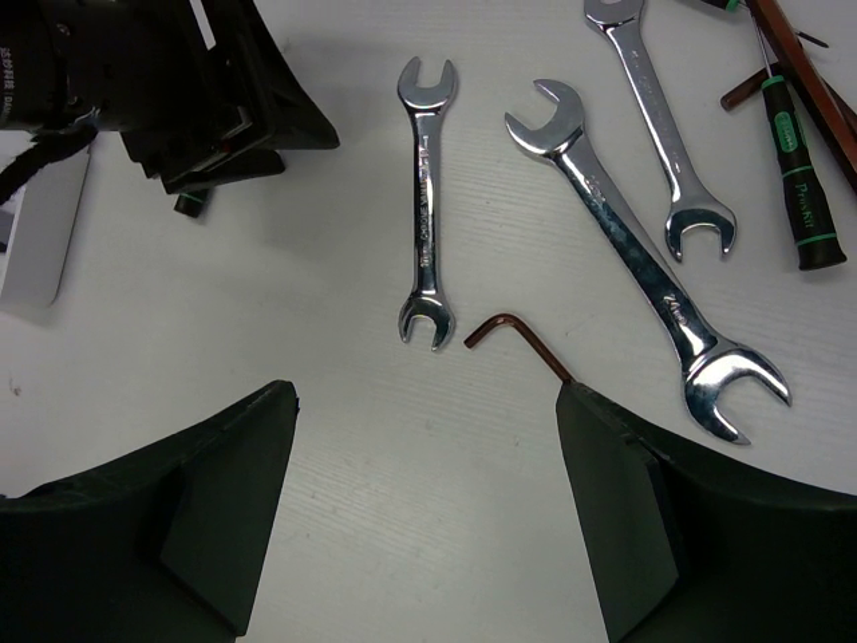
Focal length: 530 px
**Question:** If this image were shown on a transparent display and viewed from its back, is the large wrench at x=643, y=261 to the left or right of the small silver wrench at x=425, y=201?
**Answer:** left

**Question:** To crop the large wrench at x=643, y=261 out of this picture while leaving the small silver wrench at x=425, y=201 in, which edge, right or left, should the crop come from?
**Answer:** right

